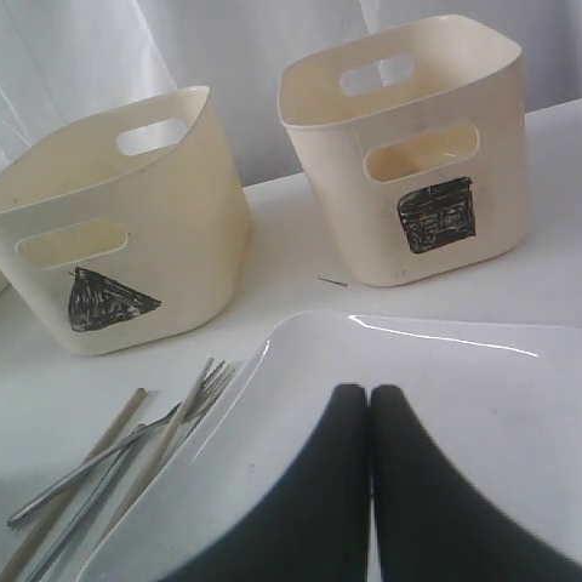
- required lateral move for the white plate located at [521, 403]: Right.
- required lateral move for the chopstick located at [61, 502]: Left.
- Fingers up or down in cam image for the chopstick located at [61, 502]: Down.
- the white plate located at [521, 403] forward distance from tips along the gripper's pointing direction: 155 mm.
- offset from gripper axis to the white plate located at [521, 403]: Right: 81 mm and down: 95 mm.
